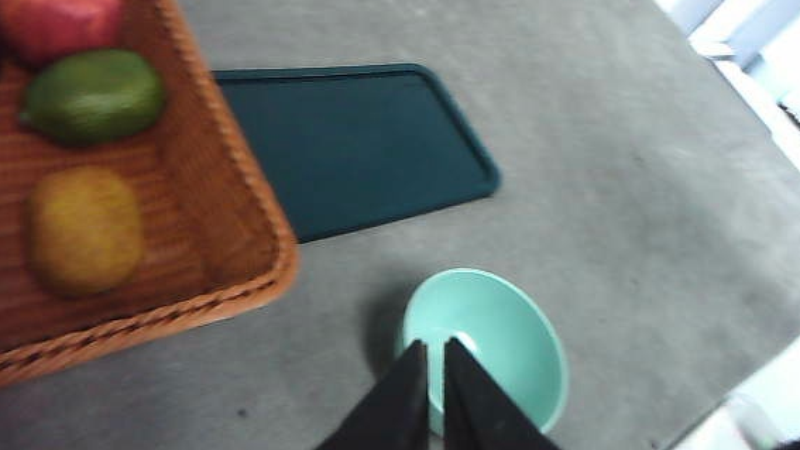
Query: Turning the image 90 degrees counterclockwise, in which half would the green fruit seen at [95, 96] land, bottom or top?
Result: bottom
Query: From the camera's perspective, should a hand pushing the green fruit seen at [95, 96] sideways toward the gripper start on its left or right side?
Result: left
